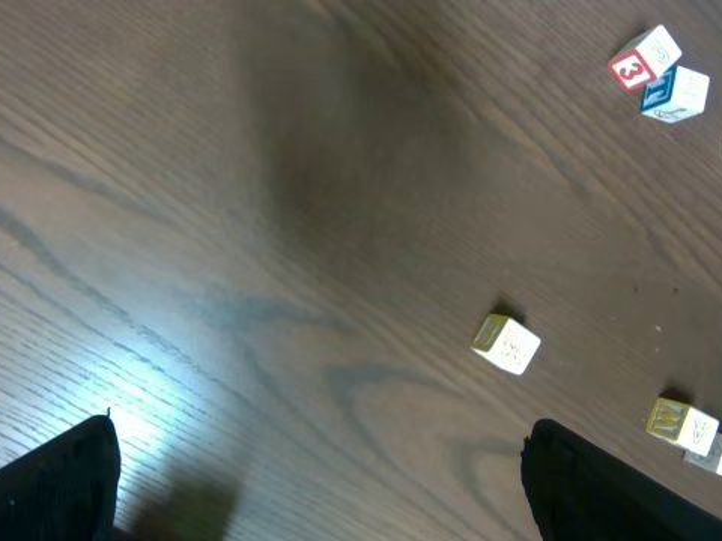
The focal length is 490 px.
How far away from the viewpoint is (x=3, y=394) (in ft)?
0.952

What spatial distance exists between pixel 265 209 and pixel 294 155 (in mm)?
43

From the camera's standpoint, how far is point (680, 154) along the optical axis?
424 mm

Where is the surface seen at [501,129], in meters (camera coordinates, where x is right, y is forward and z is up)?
(0.106, 0.382, 0.107)

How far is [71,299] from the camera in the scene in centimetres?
30.1

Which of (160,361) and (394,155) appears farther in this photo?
(394,155)

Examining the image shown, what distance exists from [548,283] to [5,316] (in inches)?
15.11

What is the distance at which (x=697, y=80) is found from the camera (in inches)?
15.32

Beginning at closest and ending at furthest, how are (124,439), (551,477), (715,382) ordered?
(551,477)
(124,439)
(715,382)

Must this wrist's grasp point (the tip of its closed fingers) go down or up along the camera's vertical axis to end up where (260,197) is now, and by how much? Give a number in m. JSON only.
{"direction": "up", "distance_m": 0.084}

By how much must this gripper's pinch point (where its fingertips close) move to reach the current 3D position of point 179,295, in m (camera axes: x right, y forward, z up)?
(-0.113, 0.224, 0.017)

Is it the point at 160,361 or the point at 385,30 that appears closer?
the point at 160,361

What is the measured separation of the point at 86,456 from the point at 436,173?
1.060ft

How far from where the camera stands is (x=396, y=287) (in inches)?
14.13

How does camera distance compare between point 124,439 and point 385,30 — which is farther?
point 385,30

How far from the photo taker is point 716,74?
43.3cm

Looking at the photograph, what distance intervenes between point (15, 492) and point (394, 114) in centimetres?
33.8

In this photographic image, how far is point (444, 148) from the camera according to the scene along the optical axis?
1.212 feet

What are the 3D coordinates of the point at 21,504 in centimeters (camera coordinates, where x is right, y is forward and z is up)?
(-4.6, 6.2, -3.2)

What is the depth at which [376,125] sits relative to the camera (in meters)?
0.356

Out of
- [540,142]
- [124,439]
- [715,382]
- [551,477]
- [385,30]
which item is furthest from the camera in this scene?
[715,382]

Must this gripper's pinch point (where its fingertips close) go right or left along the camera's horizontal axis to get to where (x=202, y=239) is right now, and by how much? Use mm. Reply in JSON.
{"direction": "left", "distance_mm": 99}

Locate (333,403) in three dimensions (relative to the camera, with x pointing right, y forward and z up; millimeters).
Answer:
(-21, 346, -95)

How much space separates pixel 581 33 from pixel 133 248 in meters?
0.379

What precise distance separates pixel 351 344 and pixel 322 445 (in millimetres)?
74

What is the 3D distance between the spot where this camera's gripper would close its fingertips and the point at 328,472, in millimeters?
274

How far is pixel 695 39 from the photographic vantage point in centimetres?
42.8
